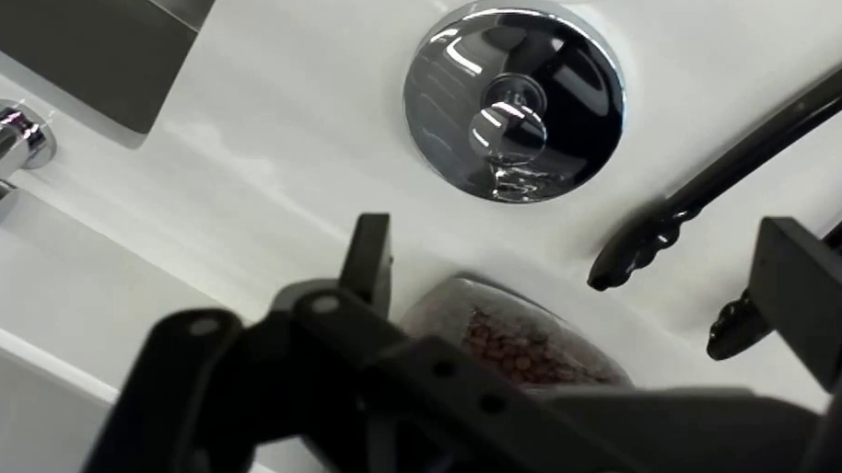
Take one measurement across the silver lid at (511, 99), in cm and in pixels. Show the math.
Physical size ~ 12.5 cm
Edges: (404, 99), (624, 99)
Size in the image = 624 - 404 = 220 px
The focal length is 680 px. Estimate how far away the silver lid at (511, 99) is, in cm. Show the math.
Depth = focal length * physical size / size in the image = 680 * 12.5 / 220 = 38.6 cm
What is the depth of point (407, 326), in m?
0.49
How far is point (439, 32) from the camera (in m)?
0.38
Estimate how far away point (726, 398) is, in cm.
9.6
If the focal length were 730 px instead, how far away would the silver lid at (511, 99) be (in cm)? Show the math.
Depth = focal length * physical size / size in the image = 730 * 12.5 / 220 = 41.5 cm
